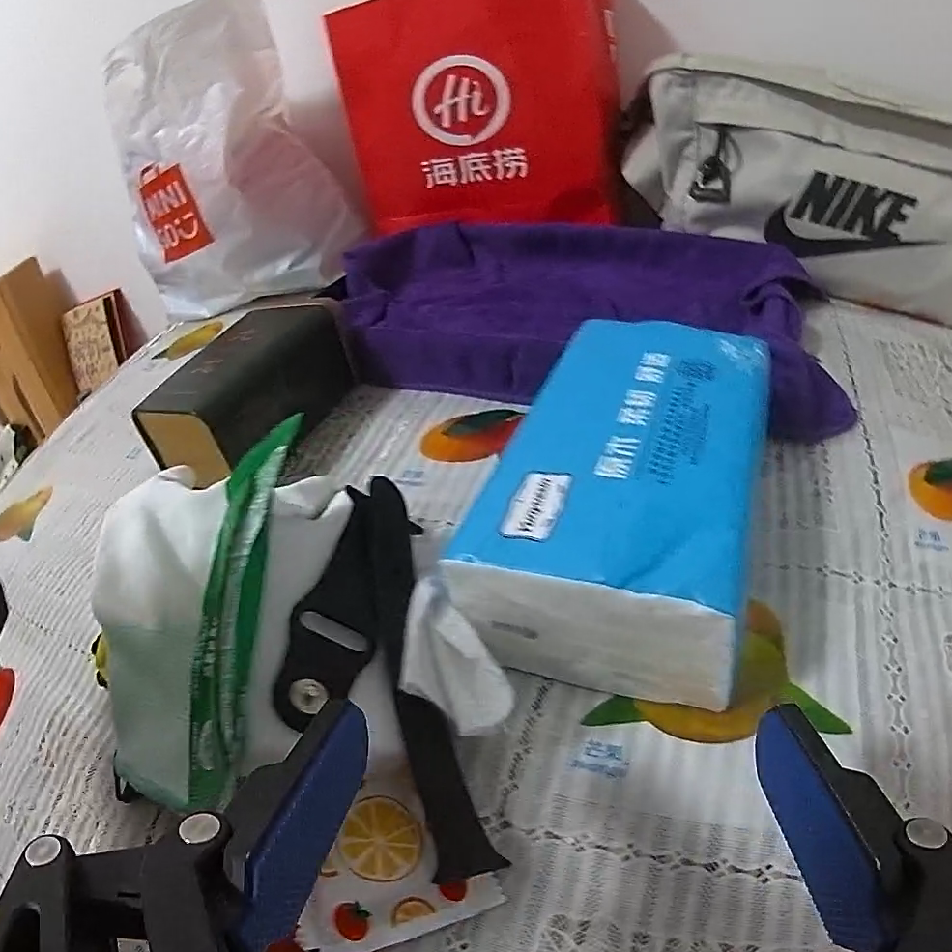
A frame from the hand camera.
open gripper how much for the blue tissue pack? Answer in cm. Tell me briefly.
Maybe 8.3 centimetres.
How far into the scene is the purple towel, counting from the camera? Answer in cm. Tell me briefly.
Close to 40.7 centimetres.
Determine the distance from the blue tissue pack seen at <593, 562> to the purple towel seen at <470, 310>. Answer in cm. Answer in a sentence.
My estimate is 31.1 centimetres.
